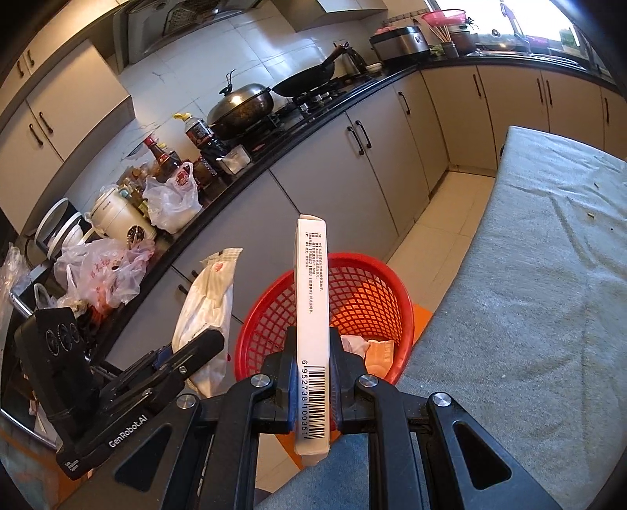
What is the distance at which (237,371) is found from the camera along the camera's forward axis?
9.90 inches

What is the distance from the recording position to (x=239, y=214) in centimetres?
64.8

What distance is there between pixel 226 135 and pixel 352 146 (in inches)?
18.96

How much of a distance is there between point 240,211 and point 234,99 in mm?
485

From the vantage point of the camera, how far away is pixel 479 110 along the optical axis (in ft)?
2.74

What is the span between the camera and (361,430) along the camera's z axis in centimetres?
6.5

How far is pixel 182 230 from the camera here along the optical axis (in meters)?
0.58

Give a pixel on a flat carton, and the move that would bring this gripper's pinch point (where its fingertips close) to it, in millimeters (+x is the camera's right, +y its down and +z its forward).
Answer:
(312, 298), offset (0, -25, -28)

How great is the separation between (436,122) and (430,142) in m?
0.17

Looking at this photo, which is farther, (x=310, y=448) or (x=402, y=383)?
(x=402, y=383)

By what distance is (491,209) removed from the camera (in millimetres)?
213

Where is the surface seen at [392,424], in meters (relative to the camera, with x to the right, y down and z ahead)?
(0.024, 0.044, 0.055)

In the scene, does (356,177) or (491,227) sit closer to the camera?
(491,227)

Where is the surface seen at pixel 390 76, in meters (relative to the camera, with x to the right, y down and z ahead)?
(0.377, -0.903, 0.797)

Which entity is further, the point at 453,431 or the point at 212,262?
the point at 212,262

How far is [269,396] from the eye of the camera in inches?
2.92

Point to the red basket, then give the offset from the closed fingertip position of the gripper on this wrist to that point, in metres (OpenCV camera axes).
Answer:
(376, 298), offset (0.085, -0.001, 0.167)

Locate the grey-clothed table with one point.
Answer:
(529,314)

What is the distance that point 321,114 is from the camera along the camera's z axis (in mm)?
690

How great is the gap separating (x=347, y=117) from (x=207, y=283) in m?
0.84
